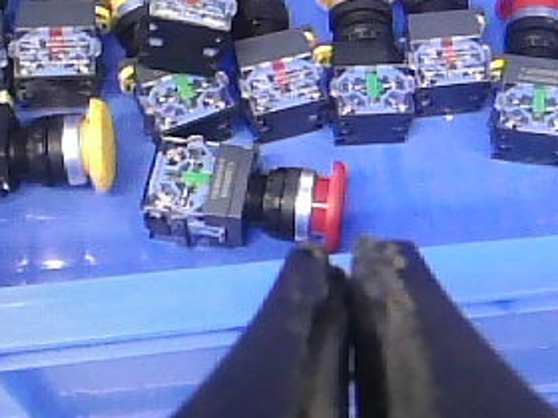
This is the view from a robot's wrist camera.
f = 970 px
the surface at x=92, y=213 depth (from camera) (metres) ... 0.408
depth offset the surface at x=104, y=124 relative to the surface at x=305, y=303 (metres) ... 0.283
the surface at x=266, y=281 → the surface at x=0, y=319 length (metres) ... 0.059
dist the surface at x=489, y=82 to the surface at x=92, y=213 (metres) ... 0.175
